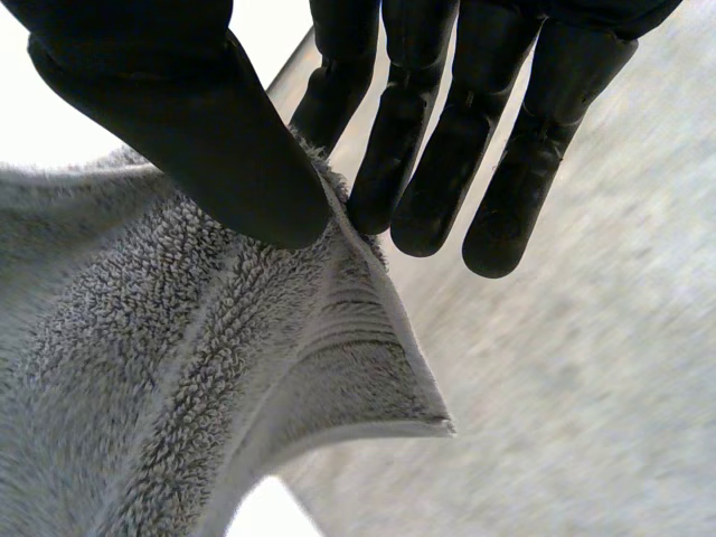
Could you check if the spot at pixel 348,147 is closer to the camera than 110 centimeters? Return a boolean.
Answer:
true
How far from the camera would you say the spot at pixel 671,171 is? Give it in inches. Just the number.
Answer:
21.8
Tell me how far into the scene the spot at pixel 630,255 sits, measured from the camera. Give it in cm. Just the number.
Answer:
55.1
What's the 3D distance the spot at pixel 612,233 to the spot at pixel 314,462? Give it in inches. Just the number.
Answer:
20.9
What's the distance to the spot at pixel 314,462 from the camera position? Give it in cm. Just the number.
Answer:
66.8
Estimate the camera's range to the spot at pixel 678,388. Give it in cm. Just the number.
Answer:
49.3
